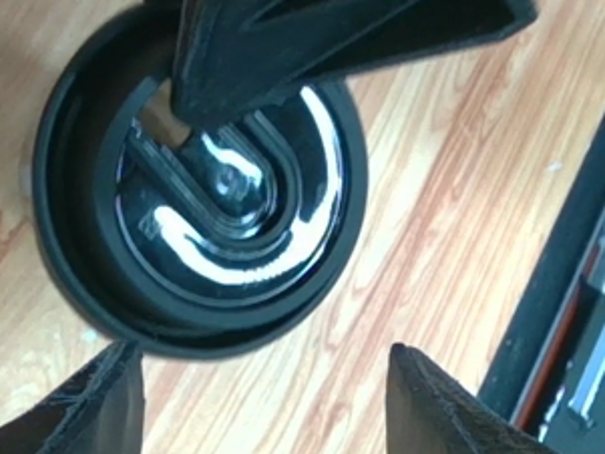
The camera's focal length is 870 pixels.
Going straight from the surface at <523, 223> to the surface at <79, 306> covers 24.0 centimetres.
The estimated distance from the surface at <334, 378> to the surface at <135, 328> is 15.2 centimetres.
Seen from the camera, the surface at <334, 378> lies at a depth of 34.1 centimetres.
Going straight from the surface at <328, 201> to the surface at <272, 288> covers 2.6 centimetres.
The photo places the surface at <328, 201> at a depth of 21.5 centimetres.
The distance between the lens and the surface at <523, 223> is 38.6 centimetres.
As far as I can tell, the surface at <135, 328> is 20.3 centimetres from the camera.
